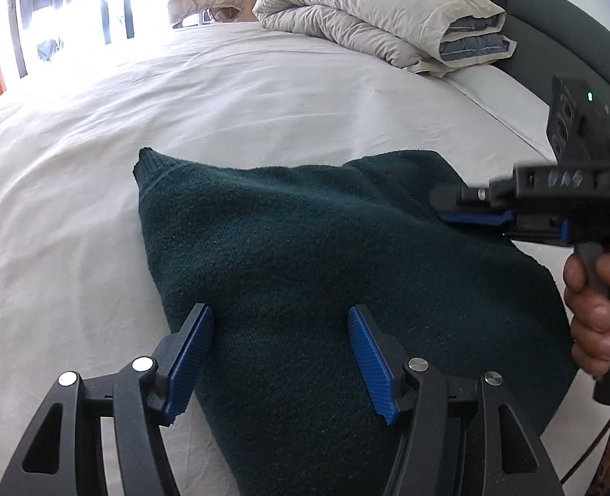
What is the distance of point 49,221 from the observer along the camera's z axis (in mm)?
165

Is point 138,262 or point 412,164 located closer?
point 138,262

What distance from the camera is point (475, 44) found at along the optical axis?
61.7 cm

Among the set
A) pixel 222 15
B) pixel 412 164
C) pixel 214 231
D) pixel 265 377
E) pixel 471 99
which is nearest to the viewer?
pixel 265 377

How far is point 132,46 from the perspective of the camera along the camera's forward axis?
2.141 ft

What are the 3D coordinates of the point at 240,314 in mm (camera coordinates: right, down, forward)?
(-29, 30, 119)

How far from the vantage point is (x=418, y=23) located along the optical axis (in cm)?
54.9

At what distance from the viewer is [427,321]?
0.137m

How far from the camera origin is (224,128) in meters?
0.281

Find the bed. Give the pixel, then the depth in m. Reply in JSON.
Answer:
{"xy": [243, 102], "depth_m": 0.332}

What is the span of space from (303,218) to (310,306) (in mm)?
51

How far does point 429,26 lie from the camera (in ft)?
1.749

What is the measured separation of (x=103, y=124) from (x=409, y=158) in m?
0.384

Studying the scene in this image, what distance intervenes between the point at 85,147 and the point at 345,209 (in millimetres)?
311

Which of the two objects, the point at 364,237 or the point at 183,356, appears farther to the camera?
the point at 364,237

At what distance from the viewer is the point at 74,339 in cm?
11.7

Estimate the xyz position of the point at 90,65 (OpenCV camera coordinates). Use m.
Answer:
(-0.646, -0.564, 0.501)

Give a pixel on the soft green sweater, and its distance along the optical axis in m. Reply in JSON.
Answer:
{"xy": [332, 273], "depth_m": 0.138}

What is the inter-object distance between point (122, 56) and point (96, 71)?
16.1 cm
